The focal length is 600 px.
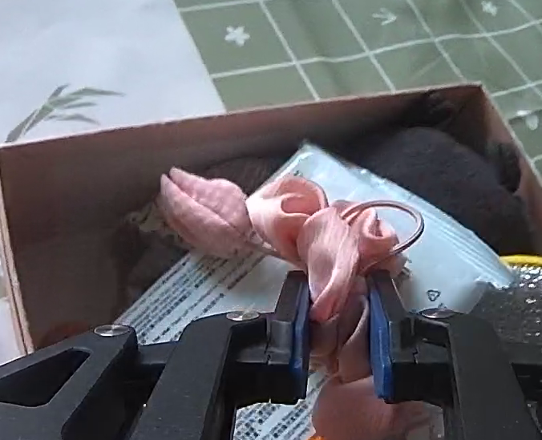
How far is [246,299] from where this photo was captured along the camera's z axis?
0.17 metres

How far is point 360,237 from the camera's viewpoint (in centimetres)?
14.4

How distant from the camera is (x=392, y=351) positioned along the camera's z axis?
10.0 cm

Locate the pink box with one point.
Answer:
(8,225)

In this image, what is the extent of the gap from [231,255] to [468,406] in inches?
4.29

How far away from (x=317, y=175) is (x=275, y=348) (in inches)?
4.13

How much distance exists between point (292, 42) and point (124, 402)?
0.859ft

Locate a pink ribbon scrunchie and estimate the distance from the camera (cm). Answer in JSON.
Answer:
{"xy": [325, 233], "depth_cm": 14.6}

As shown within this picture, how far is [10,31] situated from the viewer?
0.884ft

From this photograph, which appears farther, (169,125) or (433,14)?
(433,14)

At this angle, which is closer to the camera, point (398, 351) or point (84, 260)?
point (398, 351)

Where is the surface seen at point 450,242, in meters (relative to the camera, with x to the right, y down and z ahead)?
(0.055, 0.008, 0.181)

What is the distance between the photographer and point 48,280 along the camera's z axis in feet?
0.69

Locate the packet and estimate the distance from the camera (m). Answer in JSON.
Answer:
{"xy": [437, 249], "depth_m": 0.179}

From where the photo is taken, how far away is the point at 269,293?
171 millimetres

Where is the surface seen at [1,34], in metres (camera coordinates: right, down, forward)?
(-0.136, -0.087, 0.267)

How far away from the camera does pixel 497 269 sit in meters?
0.18

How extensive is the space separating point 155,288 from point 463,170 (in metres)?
0.12

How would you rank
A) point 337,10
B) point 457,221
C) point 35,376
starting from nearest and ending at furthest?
1. point 35,376
2. point 457,221
3. point 337,10

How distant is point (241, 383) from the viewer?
9.7 cm
